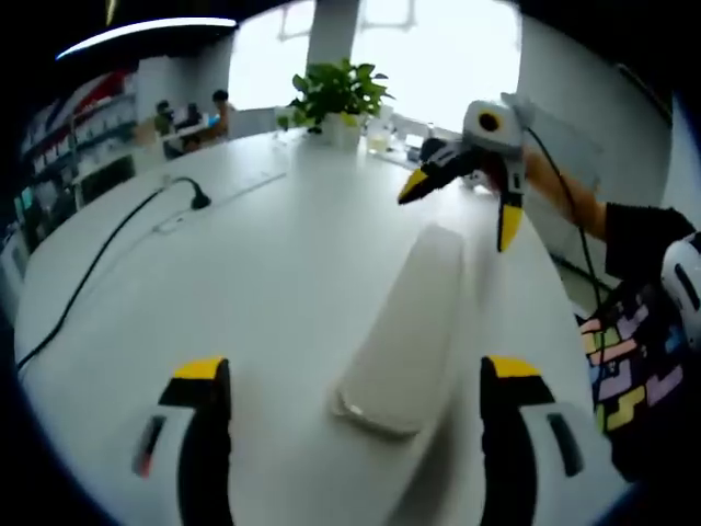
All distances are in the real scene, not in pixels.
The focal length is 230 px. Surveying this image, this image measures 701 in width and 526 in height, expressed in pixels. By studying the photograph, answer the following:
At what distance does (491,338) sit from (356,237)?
19.1 centimetres

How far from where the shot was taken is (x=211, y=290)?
184 mm

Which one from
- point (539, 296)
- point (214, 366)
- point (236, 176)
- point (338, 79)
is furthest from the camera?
point (338, 79)

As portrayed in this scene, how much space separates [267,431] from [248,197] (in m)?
0.348

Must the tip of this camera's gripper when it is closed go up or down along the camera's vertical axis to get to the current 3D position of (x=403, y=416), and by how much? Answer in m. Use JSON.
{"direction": "down", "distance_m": 0.031}

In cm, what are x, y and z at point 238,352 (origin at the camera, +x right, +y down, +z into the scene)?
(-8.8, 6.8, 14.3)

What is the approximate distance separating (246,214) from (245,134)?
250.5 cm

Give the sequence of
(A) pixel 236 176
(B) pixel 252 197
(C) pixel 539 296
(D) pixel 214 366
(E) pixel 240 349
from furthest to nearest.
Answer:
(A) pixel 236 176
(B) pixel 252 197
(C) pixel 539 296
(E) pixel 240 349
(D) pixel 214 366

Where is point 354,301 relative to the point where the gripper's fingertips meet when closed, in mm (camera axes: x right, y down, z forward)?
(0, -14, 75)

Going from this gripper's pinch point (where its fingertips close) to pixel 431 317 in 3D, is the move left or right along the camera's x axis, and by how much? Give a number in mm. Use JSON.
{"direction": "right", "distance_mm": 55}

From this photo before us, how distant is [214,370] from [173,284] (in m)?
0.163

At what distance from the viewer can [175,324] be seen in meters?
0.145

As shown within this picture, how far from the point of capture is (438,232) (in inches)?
10.25

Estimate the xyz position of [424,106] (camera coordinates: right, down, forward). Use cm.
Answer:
(69.2, -158.0, 190.0)

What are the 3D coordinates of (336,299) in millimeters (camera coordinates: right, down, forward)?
(-18, 34, 198)

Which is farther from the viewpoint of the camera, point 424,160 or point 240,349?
point 424,160

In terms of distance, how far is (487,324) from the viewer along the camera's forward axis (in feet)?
0.618

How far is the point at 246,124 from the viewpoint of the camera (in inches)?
79.76

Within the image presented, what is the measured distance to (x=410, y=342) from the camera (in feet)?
0.447

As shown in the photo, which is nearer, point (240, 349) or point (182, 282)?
point (240, 349)

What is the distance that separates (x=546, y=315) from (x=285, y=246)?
0.327 metres

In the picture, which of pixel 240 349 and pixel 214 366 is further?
pixel 240 349

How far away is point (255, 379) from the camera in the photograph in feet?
0.424

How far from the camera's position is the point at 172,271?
19.2 centimetres

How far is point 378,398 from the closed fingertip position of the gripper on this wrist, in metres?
0.032

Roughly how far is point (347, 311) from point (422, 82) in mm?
2527

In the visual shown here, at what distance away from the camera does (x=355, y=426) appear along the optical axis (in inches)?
4.48
